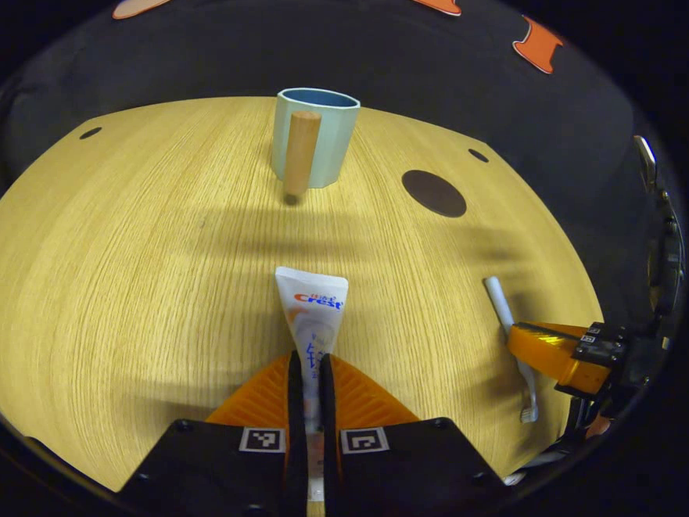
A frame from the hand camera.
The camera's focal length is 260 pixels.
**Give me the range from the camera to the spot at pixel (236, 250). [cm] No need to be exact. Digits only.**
18

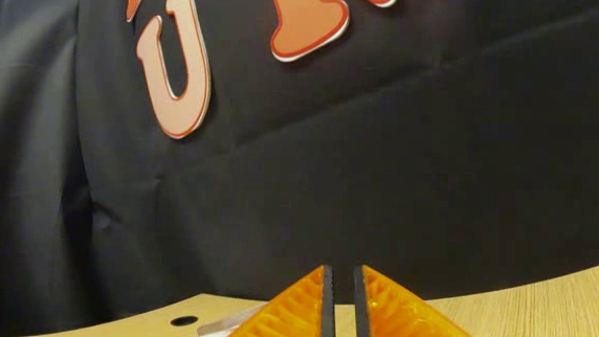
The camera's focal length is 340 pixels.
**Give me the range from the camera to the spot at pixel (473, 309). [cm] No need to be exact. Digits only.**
29

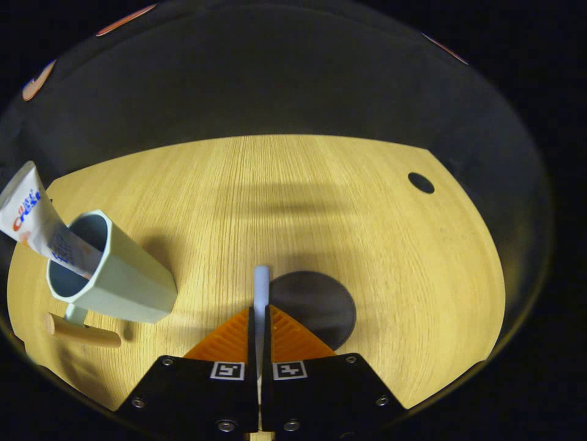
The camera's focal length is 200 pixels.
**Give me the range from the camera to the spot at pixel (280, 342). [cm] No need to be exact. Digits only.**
9

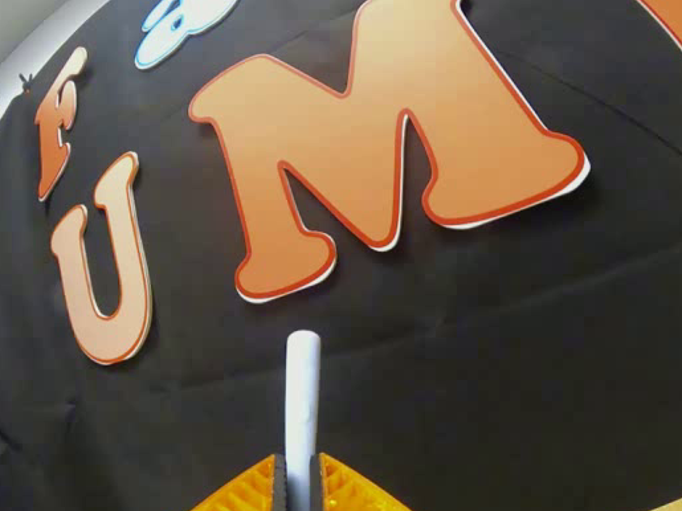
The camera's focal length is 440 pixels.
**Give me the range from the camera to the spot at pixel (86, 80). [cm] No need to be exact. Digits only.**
63

